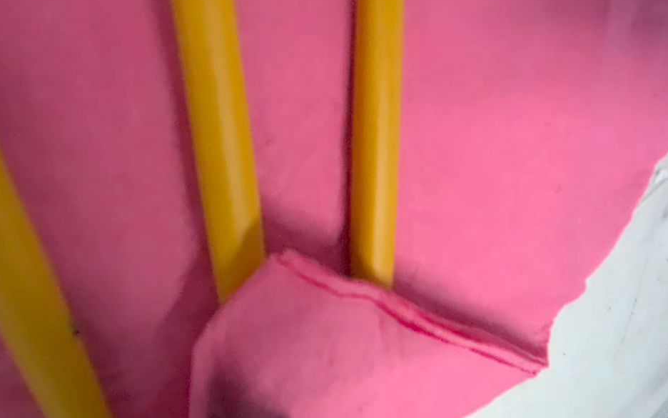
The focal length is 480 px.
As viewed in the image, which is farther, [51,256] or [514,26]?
[514,26]

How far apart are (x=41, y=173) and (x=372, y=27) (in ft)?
0.165

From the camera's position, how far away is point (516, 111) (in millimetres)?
101

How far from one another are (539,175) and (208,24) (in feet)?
0.276

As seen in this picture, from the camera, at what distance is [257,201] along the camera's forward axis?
0.244 feet

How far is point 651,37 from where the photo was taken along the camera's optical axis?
118 mm

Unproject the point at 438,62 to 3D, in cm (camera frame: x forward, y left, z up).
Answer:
(8.6, -1.7, 2.4)

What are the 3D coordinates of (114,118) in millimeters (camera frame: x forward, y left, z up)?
(60, 29, 11)

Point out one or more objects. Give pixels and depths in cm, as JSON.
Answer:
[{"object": "handles", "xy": [201, 19], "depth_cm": 5.5}]

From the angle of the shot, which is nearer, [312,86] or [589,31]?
[312,86]

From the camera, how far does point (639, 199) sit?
0.155 metres

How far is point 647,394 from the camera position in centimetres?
23.2

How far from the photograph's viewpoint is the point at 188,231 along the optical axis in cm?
7.3

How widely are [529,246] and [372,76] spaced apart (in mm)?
68

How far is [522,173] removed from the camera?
110 millimetres

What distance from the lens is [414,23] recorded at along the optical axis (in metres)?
0.080

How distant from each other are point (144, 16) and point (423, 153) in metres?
0.055

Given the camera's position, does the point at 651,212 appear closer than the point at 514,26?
No
